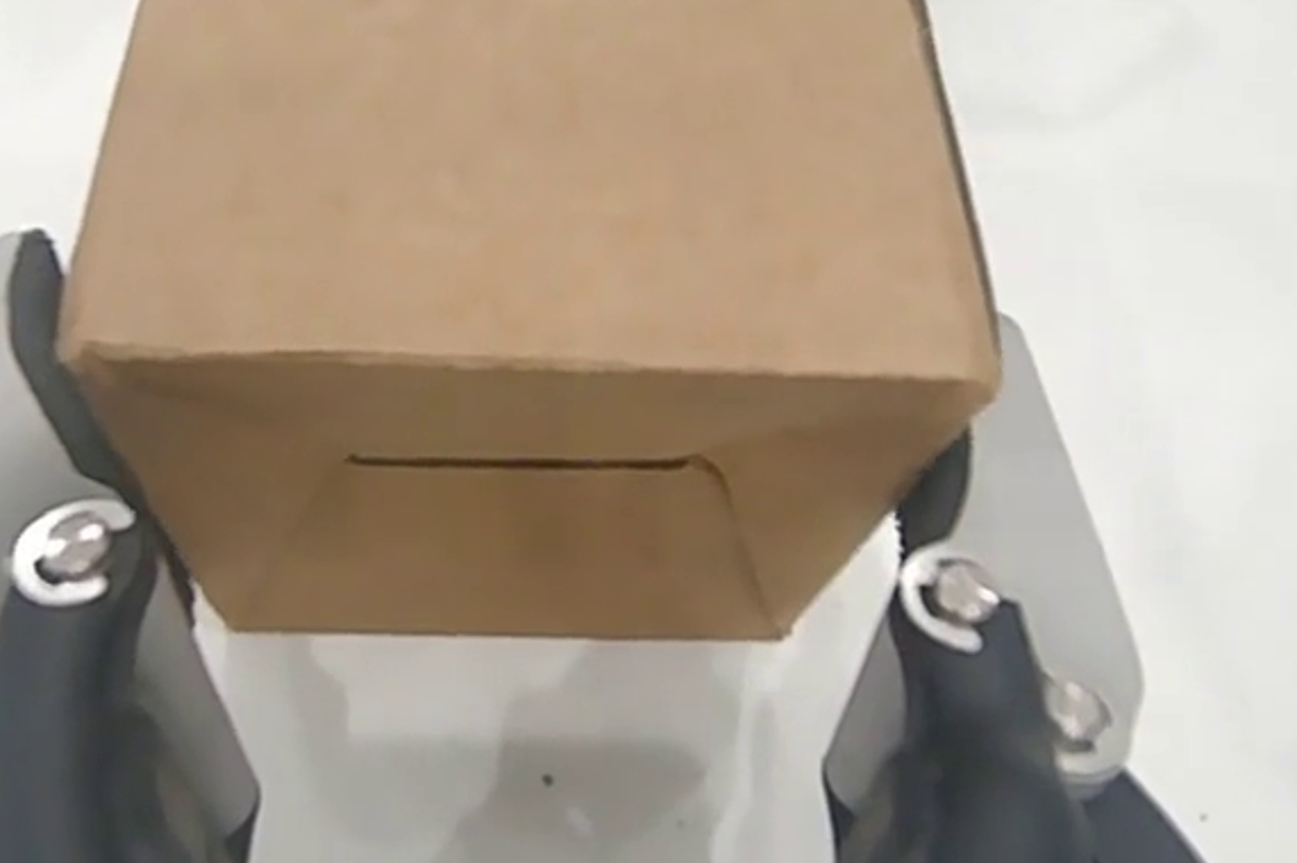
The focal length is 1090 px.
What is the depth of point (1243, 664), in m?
0.161
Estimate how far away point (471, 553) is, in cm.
12.2
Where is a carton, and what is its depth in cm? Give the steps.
Pixel: (534, 169)
Edge pixels: (84, 205), (974, 218)
Apparent span = √((974 − 84)² + (218 − 205)²) = 890 px
Actual span ≈ 8.0 cm
Depth = focal length × actual span / apparent span = 1090 × 8.0 / 890 = 9.8 cm
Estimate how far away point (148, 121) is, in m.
0.101
